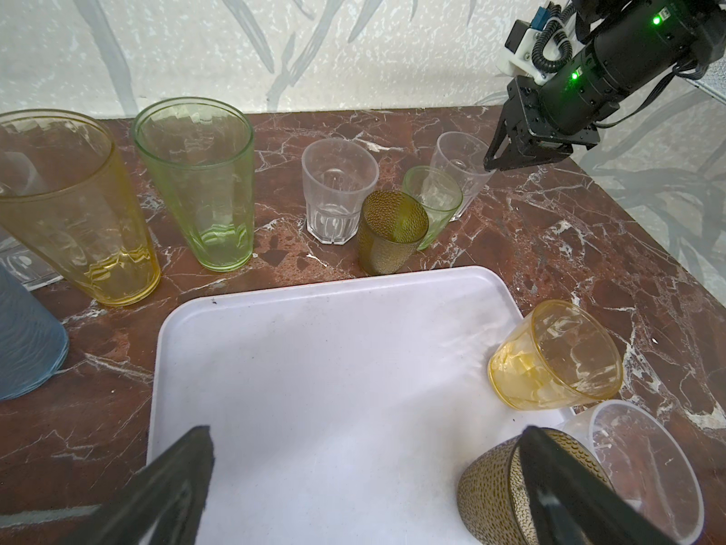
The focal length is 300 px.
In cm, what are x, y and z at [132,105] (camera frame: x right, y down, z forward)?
(-33.8, -22.9, 45.3)

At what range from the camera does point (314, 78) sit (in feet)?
1.74

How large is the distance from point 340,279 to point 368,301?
41mm

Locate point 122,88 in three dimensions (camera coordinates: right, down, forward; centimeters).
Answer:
(-33.7, -24.2, 43.4)

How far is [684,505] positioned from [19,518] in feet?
1.50

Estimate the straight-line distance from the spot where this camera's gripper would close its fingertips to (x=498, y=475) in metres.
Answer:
0.15

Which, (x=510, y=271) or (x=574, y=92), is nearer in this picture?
(x=574, y=92)

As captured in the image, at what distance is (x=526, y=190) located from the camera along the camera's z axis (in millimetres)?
539

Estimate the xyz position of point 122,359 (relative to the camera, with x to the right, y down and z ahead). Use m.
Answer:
(-0.208, 0.071, 0.269)

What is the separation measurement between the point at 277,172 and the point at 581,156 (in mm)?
666

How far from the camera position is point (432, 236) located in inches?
15.36

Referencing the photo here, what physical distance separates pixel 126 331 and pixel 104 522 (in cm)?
27.3

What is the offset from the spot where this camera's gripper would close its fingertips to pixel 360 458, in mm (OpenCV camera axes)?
(-4, 99, 167)

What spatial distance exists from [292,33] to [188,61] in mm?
157

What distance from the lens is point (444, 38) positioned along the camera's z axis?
0.57m

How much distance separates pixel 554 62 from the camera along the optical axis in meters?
0.30

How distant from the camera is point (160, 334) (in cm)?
27.2

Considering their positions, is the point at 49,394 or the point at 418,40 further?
the point at 418,40

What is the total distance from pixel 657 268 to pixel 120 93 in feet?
2.84

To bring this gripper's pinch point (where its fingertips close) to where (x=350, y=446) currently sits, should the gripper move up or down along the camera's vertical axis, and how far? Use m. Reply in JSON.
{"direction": "down", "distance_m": 0.091}

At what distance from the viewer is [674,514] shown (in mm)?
215

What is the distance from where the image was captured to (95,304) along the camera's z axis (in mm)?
290

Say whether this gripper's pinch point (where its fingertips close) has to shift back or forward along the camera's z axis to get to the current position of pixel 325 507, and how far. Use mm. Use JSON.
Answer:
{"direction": "forward", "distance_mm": 144}

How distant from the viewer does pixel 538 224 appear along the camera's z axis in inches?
19.48

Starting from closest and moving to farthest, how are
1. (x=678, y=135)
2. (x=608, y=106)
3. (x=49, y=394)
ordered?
(x=49, y=394) < (x=608, y=106) < (x=678, y=135)

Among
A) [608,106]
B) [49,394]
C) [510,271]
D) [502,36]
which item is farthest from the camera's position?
[502,36]

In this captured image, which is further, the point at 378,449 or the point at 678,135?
the point at 678,135
